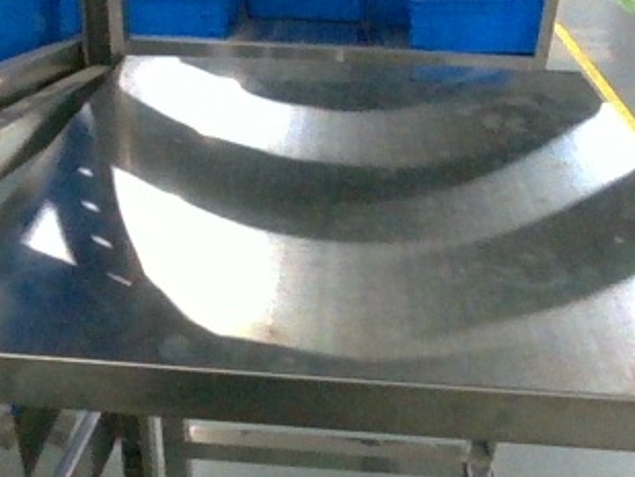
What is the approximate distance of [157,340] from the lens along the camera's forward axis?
0.474m

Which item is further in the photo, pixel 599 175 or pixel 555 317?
pixel 599 175

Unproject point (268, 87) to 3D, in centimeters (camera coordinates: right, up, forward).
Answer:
(-5.7, 16.8, 93.2)

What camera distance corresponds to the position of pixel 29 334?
18.49 inches

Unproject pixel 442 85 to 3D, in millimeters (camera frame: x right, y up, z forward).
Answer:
(138, 171, 956)

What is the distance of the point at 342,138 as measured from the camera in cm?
79.7

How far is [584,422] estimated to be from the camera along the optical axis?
1.491 ft

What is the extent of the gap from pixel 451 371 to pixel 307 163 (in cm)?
32.0

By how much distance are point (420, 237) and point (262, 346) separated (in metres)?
0.185

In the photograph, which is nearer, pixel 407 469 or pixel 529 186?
pixel 529 186

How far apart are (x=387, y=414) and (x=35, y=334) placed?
0.682 feet

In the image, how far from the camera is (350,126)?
0.829m

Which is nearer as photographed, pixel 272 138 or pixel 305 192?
pixel 305 192

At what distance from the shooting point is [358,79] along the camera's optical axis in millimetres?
968

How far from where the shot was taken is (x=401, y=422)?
0.459 meters

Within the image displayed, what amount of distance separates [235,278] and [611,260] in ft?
0.855

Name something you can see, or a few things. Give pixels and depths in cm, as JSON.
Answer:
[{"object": "steel-topped table", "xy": [385, 249], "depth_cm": 59.3}]

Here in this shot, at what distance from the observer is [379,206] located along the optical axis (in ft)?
2.165
